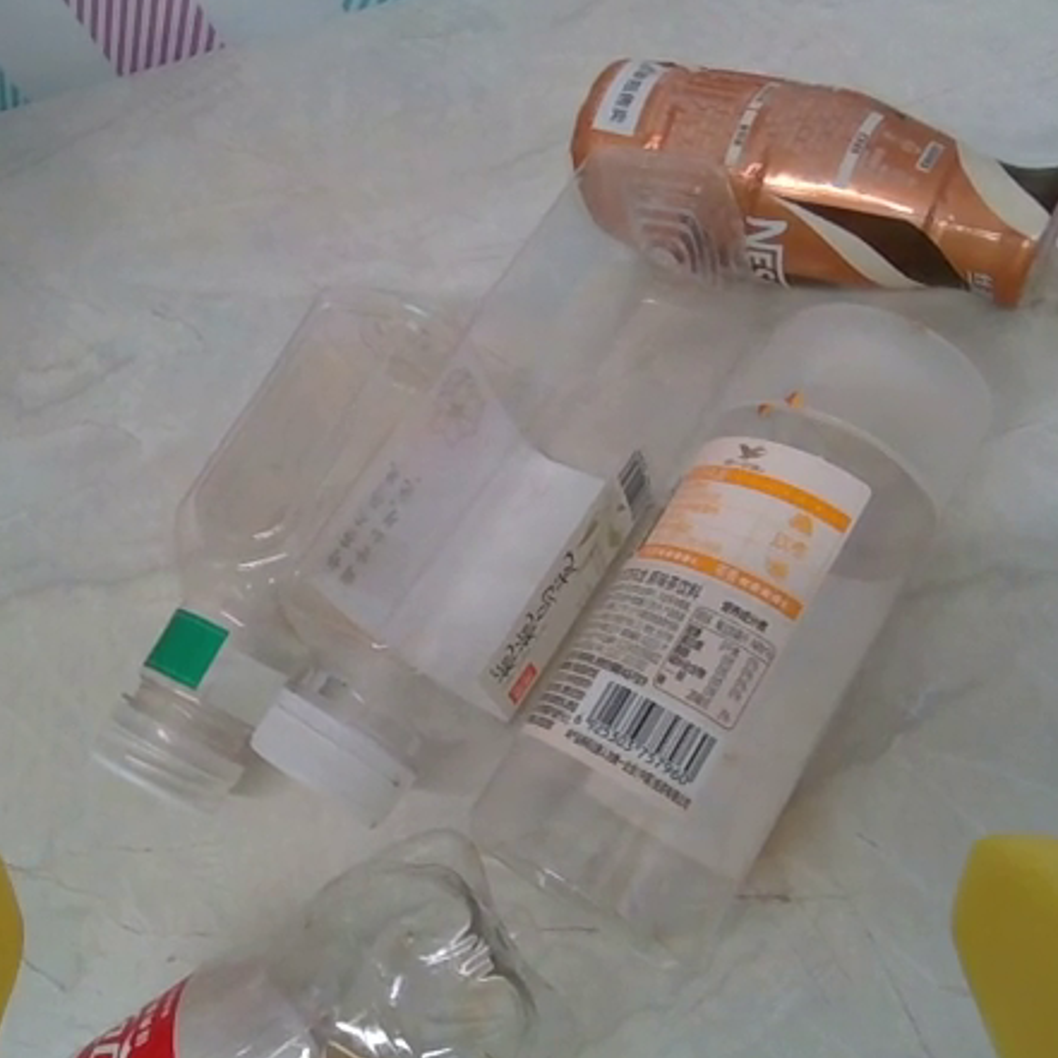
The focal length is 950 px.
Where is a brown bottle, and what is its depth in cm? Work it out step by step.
Location: (857, 195)
Edges: (863, 283), (893, 108)
Apparent span = sqrt((893 - 863)**2 + (283 - 108)**2) = 178 px
Physical span ~ 4.7 cm
Distance = focal length * physical span / apparent span = 950 * 4.7 / 178 = 25.1 cm
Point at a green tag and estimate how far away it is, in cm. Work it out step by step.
Location: (193, 641)
Edges: (169, 677), (204, 619)
Apparent span = sqrt((204 - 169)**2 + (677 - 619)**2) = 68 px
Physical span ~ 1.8 cm
Distance = focal length * physical span / apparent span = 950 * 1.8 / 68 = 25.1 cm
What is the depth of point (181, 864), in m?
0.286
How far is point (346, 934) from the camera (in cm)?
19.9
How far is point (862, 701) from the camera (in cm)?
23.2
